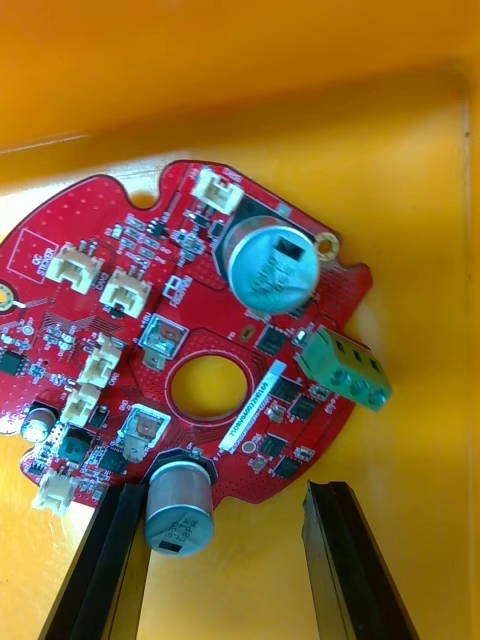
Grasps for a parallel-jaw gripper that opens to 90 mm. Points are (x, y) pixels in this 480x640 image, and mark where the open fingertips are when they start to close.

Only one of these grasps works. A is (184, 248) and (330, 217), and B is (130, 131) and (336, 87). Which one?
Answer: A

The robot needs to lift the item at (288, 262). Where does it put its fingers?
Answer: [[165, 256], [348, 213]]

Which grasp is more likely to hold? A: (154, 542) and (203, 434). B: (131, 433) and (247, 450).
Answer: A

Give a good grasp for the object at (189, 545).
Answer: [[102, 497], [249, 485]]

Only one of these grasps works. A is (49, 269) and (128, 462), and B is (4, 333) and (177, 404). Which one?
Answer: B

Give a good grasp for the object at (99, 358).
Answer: [[30, 350], [151, 400]]

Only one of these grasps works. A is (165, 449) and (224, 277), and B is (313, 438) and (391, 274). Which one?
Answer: B

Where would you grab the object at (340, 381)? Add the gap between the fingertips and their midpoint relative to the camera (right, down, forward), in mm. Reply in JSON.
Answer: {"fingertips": [[307, 415], [380, 305]], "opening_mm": 32, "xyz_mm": [27, 12, 93]}

